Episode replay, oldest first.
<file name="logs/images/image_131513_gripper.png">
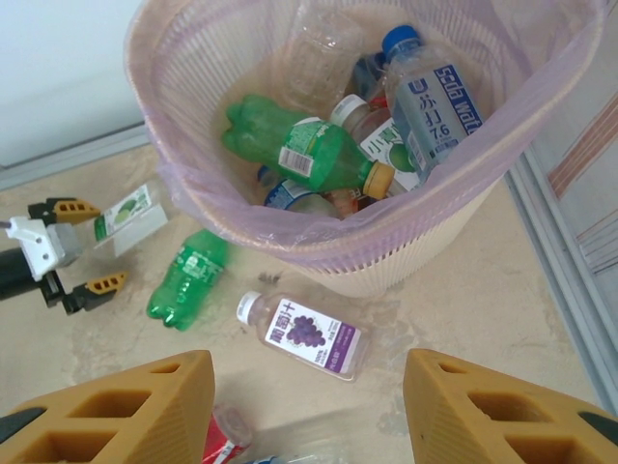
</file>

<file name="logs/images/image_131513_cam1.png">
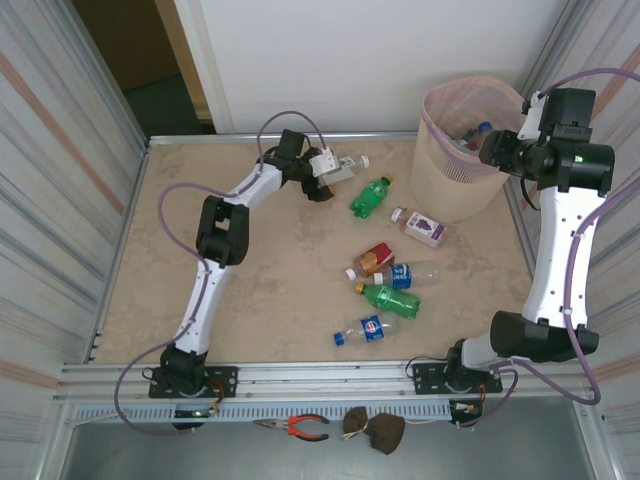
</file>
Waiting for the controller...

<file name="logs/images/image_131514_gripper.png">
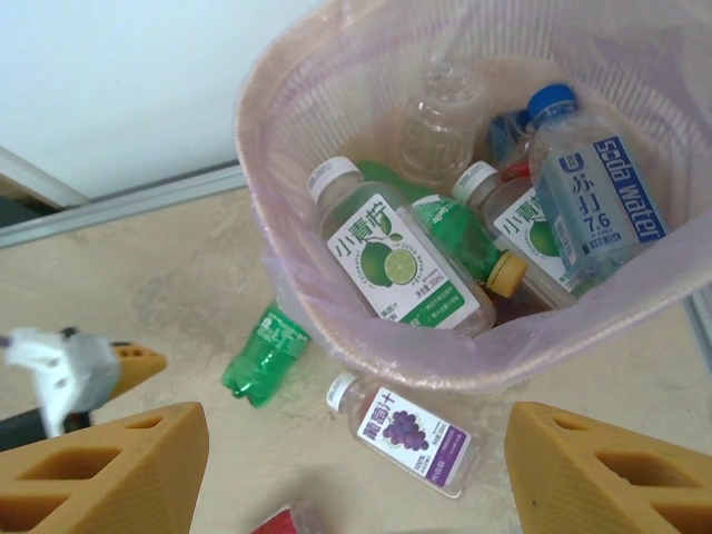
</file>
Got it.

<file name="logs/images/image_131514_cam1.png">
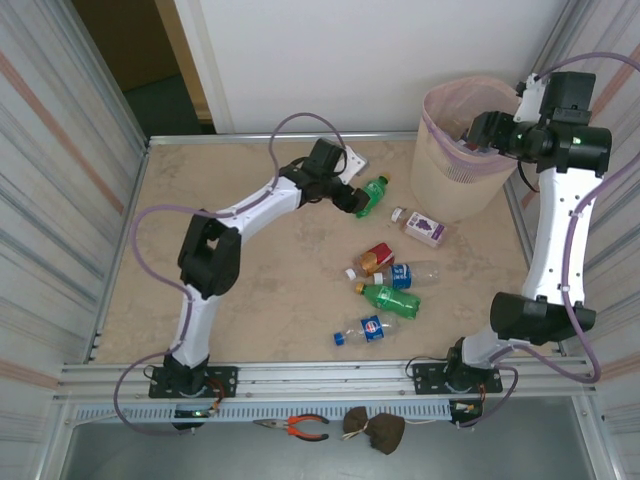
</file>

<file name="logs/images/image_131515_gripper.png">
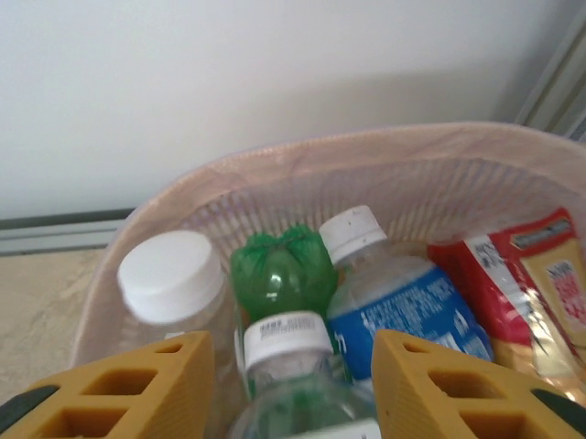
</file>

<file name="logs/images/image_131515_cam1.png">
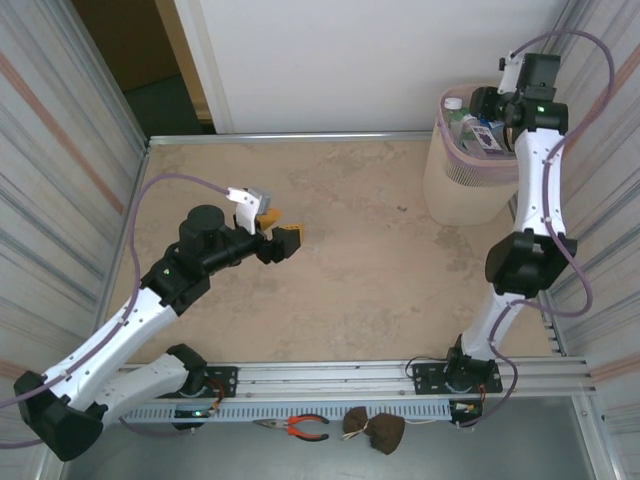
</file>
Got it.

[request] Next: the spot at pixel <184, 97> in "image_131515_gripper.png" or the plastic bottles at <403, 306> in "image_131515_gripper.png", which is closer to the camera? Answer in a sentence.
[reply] Between the spot at pixel <184, 97> in "image_131515_gripper.png" and the plastic bottles at <403, 306> in "image_131515_gripper.png", the lens is nearest to the plastic bottles at <403, 306> in "image_131515_gripper.png".
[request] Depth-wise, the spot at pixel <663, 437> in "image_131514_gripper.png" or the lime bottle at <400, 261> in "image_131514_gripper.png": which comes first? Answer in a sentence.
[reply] Comparing the spot at pixel <663, 437> in "image_131514_gripper.png" with the lime bottle at <400, 261> in "image_131514_gripper.png", the nearer to the camera is the lime bottle at <400, 261> in "image_131514_gripper.png".
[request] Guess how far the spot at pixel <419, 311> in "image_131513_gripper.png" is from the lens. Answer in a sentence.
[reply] The distance from the camera to the spot at pixel <419, 311> in "image_131513_gripper.png" is 446 millimetres.
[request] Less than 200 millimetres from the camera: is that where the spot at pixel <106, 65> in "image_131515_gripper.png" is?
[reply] no
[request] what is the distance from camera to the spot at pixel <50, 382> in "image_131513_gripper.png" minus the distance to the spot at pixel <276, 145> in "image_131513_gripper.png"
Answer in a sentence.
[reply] The camera's distance to the spot at pixel <50, 382> in "image_131513_gripper.png" is greater than its distance to the spot at pixel <276, 145> in "image_131513_gripper.png" by 190 millimetres.
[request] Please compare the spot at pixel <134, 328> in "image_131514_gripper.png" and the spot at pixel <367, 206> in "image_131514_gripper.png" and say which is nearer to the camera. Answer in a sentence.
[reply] The spot at pixel <134, 328> in "image_131514_gripper.png" and the spot at pixel <367, 206> in "image_131514_gripper.png" differ in depth, and the closer of them is the spot at pixel <367, 206> in "image_131514_gripper.png".
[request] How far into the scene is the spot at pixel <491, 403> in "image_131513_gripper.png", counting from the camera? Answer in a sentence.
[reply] The camera is separated from the spot at pixel <491, 403> in "image_131513_gripper.png" by 71 millimetres.
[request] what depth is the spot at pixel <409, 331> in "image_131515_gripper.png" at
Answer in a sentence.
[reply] The photo places the spot at pixel <409, 331> in "image_131515_gripper.png" at a depth of 149 millimetres.
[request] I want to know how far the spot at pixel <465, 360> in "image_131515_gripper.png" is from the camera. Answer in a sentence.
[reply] In camera coordinates, the spot at pixel <465, 360> in "image_131515_gripper.png" has a depth of 73 millimetres.
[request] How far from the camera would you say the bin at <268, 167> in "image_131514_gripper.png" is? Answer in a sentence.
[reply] The bin at <268, 167> in "image_131514_gripper.png" appears at a camera distance of 271 millimetres.
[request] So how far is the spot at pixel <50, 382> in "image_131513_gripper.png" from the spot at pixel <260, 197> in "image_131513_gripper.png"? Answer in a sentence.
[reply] As the crow flies, the spot at pixel <50, 382> in "image_131513_gripper.png" to the spot at pixel <260, 197> in "image_131513_gripper.png" is 413 millimetres.
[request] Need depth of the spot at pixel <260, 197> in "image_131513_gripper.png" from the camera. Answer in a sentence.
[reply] Relative to the camera, the spot at pixel <260, 197> in "image_131513_gripper.png" sits at a depth of 395 millimetres.
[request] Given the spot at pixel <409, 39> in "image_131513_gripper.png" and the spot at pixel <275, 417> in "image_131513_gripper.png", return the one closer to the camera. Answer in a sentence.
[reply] The nearer to the camera, of the spot at pixel <409, 39> in "image_131513_gripper.png" and the spot at pixel <275, 417> in "image_131513_gripper.png", is the spot at pixel <409, 39> in "image_131513_gripper.png".
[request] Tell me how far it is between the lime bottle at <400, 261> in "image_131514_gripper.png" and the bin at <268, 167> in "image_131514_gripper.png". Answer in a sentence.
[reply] A string stretched from the lime bottle at <400, 261> in "image_131514_gripper.png" to the bin at <268, 167> in "image_131514_gripper.png" would measure 102 millimetres.
